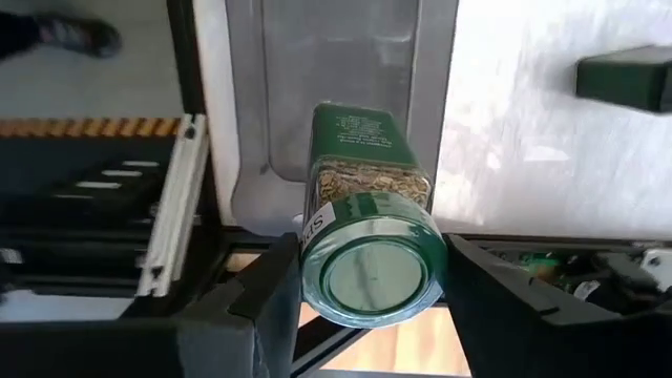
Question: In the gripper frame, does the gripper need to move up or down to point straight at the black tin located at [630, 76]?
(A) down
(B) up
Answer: (B) up

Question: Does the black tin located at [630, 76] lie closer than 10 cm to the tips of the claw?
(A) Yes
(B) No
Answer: (B) No

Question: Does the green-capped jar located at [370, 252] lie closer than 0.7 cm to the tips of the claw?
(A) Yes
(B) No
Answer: (B) No

